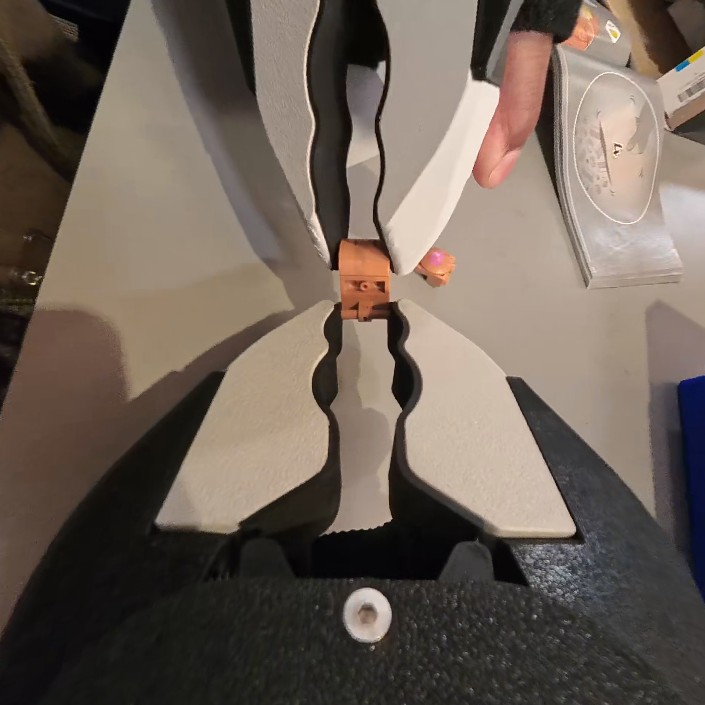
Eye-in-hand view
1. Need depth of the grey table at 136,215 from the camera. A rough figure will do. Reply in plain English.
About 144 millimeters from the camera.
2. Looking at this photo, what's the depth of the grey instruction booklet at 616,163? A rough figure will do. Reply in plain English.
283 millimeters from the camera.
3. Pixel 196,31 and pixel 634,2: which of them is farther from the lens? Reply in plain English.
My answer is pixel 634,2.
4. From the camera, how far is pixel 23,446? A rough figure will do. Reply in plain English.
It's roughly 118 millimeters from the lens.
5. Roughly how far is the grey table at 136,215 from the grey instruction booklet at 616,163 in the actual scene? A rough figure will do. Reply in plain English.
~318 millimeters
